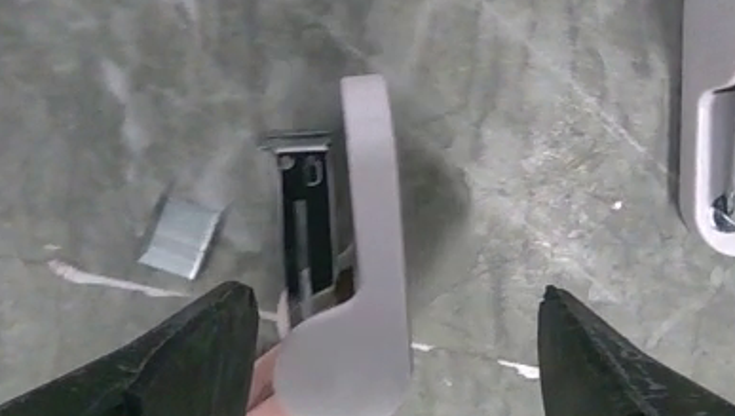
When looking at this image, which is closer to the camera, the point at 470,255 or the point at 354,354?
the point at 354,354

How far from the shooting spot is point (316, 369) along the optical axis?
0.154m

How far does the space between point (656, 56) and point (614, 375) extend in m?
0.094

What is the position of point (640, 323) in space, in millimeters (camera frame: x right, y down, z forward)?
(64, 27, 189)

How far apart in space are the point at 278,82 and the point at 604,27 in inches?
2.66

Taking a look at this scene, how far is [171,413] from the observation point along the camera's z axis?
0.337 feet

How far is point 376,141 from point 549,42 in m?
0.047

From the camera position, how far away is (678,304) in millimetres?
188

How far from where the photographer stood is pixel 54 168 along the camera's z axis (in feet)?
0.540

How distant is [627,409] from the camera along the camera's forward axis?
0.087 metres

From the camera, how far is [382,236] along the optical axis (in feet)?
0.484

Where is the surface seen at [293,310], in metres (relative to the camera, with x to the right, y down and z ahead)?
(-0.014, 0.019, 0.158)

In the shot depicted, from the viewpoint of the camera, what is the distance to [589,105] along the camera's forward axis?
6.71 inches

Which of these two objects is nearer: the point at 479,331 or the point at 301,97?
the point at 301,97

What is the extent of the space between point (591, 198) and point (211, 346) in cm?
9.4

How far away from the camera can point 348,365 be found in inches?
6.07

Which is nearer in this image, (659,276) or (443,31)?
(443,31)

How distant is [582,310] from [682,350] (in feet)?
0.263

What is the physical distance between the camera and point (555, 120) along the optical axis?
171 millimetres

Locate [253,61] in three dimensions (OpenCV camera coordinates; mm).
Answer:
(-22, -28, 161)

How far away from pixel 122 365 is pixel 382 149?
0.060 meters
